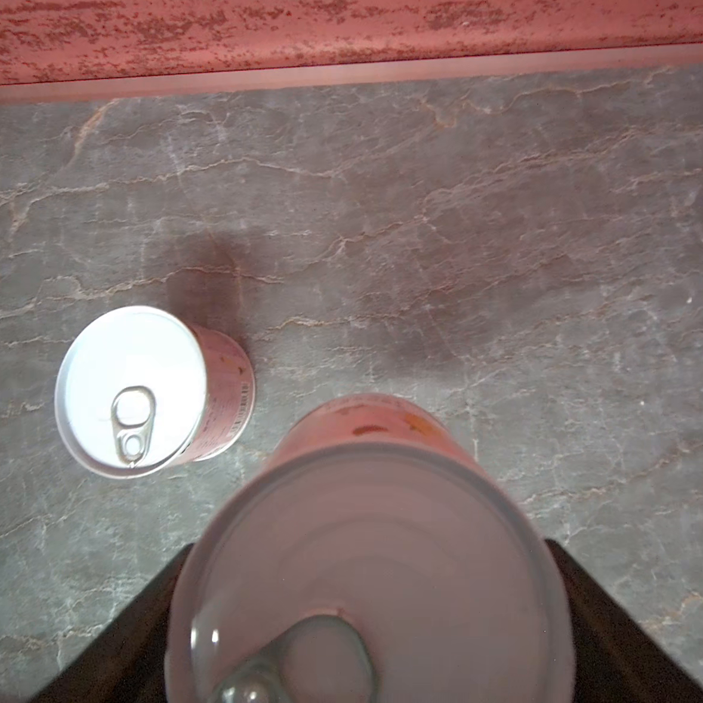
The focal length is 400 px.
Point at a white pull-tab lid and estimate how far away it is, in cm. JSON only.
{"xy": [133, 370], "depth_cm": 19.1}
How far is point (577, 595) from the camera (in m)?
0.07
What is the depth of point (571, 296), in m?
0.24
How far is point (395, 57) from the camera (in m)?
0.29
